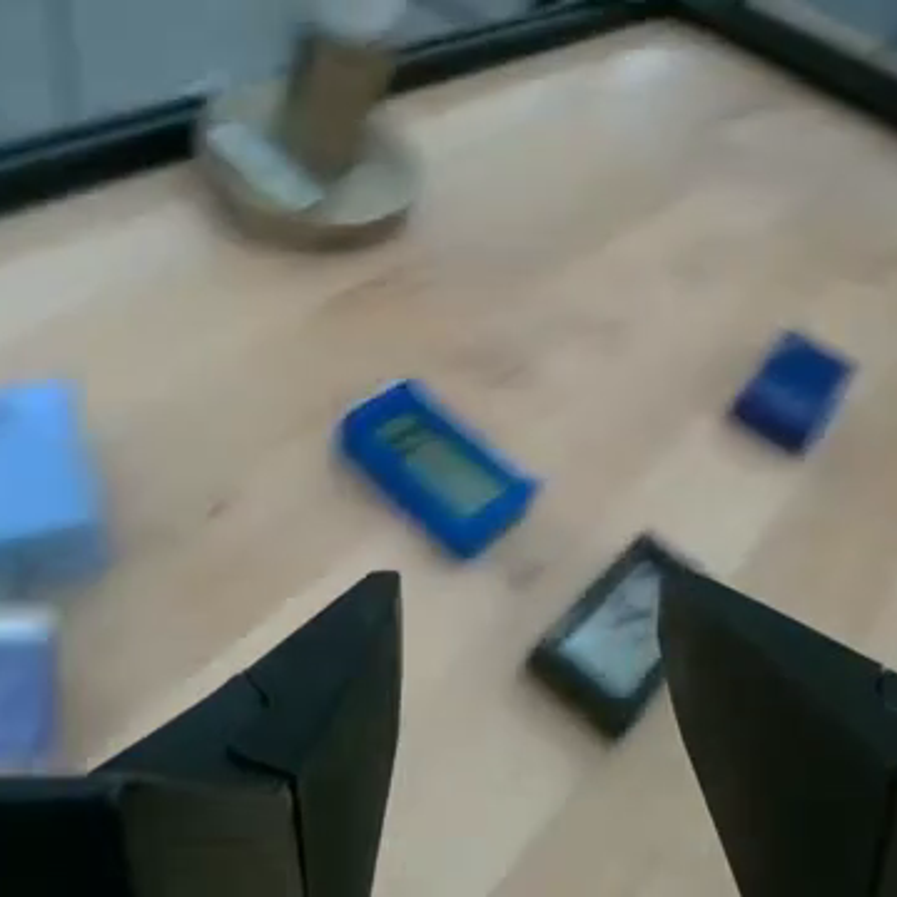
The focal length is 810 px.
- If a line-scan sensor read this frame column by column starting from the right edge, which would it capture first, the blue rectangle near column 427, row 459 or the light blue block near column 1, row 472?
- The blue rectangle
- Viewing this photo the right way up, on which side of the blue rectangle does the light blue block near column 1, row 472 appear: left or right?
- Left
